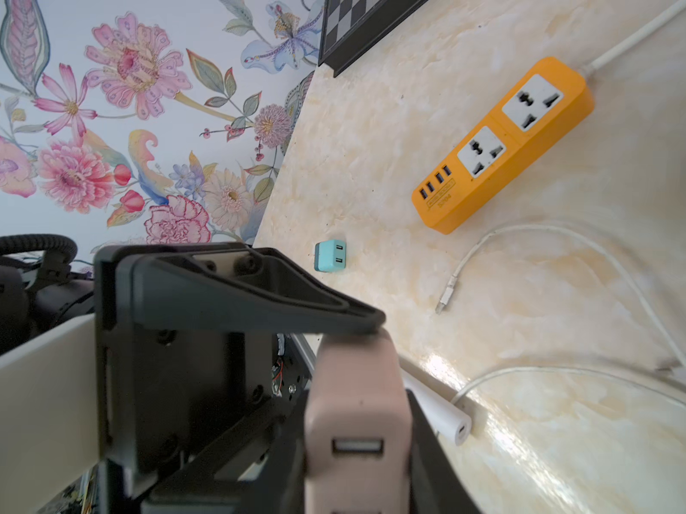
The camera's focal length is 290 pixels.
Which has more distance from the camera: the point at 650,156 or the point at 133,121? the point at 133,121
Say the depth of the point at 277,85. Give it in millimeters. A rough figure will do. 641mm
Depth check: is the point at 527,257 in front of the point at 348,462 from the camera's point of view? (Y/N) N
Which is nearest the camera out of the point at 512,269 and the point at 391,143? the point at 512,269
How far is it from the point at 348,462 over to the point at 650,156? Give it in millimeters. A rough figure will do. 263mm
